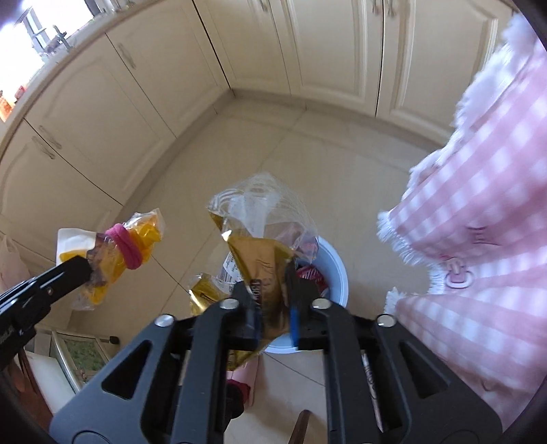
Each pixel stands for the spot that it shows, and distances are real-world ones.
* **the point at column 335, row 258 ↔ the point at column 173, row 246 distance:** 25.7 inches
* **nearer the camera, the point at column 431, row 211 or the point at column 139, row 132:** the point at column 431, row 211
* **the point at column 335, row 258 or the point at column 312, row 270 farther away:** the point at column 312, row 270
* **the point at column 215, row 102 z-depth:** 41.2 inches
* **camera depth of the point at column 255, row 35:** 25.9 inches
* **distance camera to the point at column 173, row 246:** 30.2 inches
